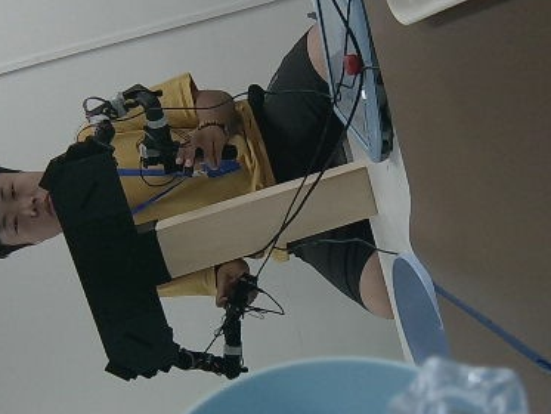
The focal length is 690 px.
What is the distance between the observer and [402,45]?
0.540 metres

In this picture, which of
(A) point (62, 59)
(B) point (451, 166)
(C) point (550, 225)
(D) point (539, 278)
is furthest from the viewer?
(A) point (62, 59)

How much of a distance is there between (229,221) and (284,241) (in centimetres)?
10.7

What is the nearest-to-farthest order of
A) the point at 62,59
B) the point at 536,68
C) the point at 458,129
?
the point at 536,68
the point at 458,129
the point at 62,59

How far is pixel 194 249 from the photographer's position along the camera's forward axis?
4.029 feet

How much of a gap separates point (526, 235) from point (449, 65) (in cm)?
12.5

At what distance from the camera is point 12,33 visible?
2.365 meters

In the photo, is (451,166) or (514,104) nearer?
(514,104)

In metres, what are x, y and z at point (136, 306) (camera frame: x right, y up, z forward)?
(-0.247, -0.178, 1.225)

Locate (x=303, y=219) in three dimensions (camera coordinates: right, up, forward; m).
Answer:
(0.051, -0.023, 1.238)

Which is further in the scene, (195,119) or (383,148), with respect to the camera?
(195,119)

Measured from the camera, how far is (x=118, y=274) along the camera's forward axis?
3.972 feet

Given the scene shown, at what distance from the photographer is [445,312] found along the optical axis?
25.46 inches

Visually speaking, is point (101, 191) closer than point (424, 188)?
No

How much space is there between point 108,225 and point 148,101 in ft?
0.820

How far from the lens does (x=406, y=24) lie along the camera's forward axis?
1.553 ft

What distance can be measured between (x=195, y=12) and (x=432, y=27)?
206.9 cm

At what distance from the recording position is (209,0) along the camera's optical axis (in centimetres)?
243.3

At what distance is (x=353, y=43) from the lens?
0.940 metres

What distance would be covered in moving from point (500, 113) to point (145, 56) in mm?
2152

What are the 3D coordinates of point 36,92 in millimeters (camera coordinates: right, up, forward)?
(-822, 393, 2396)

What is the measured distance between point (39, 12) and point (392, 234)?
1698 millimetres

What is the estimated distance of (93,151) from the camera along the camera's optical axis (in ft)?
3.901
